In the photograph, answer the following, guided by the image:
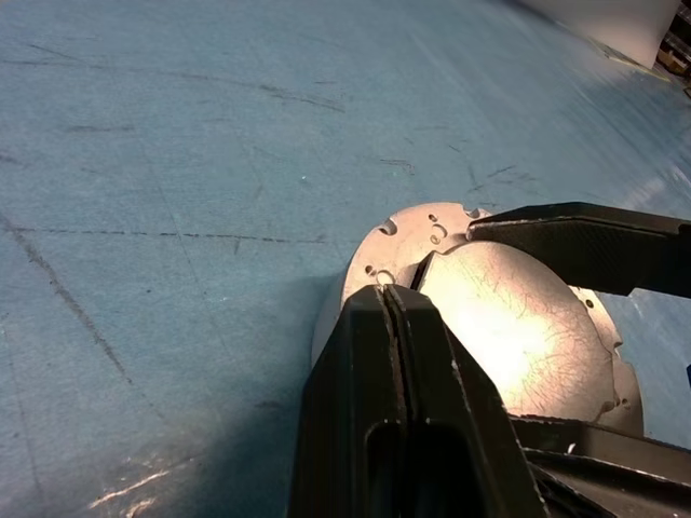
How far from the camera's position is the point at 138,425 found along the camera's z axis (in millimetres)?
98

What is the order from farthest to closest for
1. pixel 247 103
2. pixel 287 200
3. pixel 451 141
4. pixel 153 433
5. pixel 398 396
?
pixel 451 141 → pixel 247 103 → pixel 287 200 → pixel 153 433 → pixel 398 396

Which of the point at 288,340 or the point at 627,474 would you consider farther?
the point at 288,340

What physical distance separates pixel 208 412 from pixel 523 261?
0.10m

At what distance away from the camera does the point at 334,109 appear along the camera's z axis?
0.22m

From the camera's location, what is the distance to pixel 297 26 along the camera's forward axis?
252 mm

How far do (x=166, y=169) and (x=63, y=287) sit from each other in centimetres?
5.4

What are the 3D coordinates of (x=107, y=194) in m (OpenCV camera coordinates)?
(-0.072, -0.020, 0.129)

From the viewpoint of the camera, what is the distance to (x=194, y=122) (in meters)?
0.16

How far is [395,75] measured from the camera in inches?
10.86

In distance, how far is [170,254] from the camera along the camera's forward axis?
127 mm

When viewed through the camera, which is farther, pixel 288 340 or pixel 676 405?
pixel 676 405

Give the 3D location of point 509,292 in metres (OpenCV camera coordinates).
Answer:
(0.046, 0.009, 0.118)

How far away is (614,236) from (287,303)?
0.316 feet

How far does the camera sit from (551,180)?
293 millimetres

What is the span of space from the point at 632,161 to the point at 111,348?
19.10 inches

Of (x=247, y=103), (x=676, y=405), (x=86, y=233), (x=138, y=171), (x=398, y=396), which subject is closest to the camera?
(x=398, y=396)

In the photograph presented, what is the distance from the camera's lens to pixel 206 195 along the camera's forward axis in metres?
0.15

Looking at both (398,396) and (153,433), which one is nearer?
(398,396)

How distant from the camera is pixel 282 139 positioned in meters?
0.18

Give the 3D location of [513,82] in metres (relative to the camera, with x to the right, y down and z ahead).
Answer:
(0.155, -0.163, 0.382)

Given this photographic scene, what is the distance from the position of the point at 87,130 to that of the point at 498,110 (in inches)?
11.08

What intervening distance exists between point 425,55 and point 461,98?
0.160 feet
